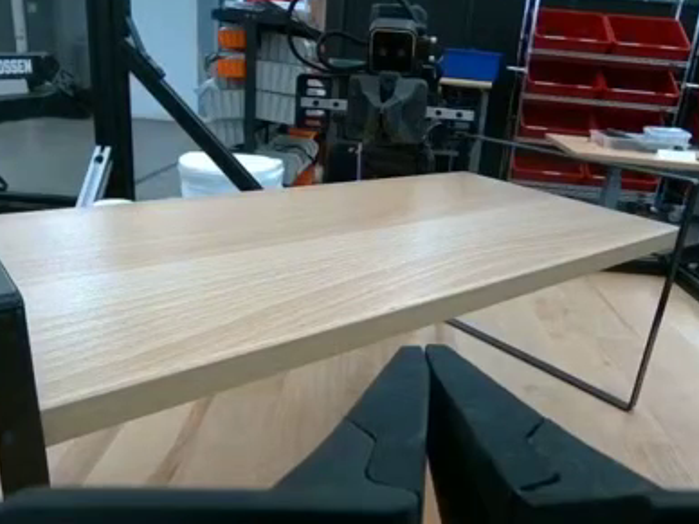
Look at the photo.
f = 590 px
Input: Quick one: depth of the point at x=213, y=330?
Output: Approximately 7.8 in.
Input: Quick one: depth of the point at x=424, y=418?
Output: Approximately 2.9 in.
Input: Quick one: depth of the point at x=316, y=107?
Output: Approximately 22.8 in.
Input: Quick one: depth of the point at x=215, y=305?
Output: Approximately 8.6 in.
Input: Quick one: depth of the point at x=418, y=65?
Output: Approximately 22.4 in.
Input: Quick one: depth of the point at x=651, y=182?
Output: Approximately 167.7 in.
